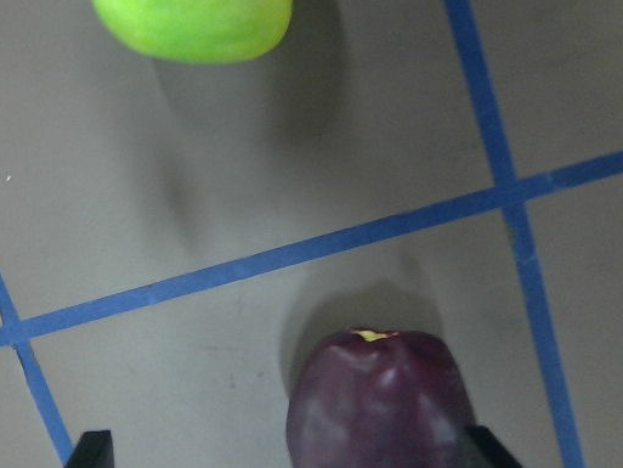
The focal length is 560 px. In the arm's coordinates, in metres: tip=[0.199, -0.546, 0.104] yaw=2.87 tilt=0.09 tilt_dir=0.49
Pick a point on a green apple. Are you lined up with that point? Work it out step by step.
Green apple: pixel (198, 4)
Spot straight below the gripper: (280, 321)
Offset right in the picture: about -0.024 m
Offset up in the picture: about 0.124 m
Picture right, in the arm's axes = (cos(yaw), sin(yaw)) = (cos(2.87), sin(2.87)) = (-0.963, 0.268)
Picture up, in the arm's axes = (-sin(yaw), cos(yaw)) = (-0.268, -0.963)
Move = offset right * picture right + offset up * picture up = -0.024 * (-0.963, 0.268) + 0.124 * (-0.268, -0.963) = (-0.010, -0.126) m
New position = tip + move = (0.199, -0.546) + (-0.010, -0.126) = (0.189, -0.672) m
Length of the move = sqrt((-0.010)^2 + (-0.126)^2) = 0.126 m
Lined up (within 0.02 m)? 0.126 >= 0.02, so no
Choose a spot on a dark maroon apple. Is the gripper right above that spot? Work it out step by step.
Dark maroon apple: pixel (381, 412)
Spot straight below the gripper: (280, 321)
Offset right in the picture: about 0.037 m
Offset up in the picture: about -0.016 m
Picture right, in the arm's axes = (cos(yaw), sin(yaw)) = (cos(2.87), sin(2.87)) = (-0.963, 0.268)
Picture up, in the arm's axes = (-sin(yaw), cos(yaw)) = (-0.268, -0.963)
Move = offset right * picture right + offset up * picture up = 0.037 * (-0.963, 0.268) + (-0.016) * (-0.268, -0.963) = (-0.031, 0.025) m
New position = tip + move = (0.199, -0.546) + (-0.031, 0.025) = (0.168, -0.521) m
Length of the move = sqrt((-0.031)^2 + 0.025^2) = 0.040 m
Lined up (within 0.02 m)? 0.040 >= 0.02, so no
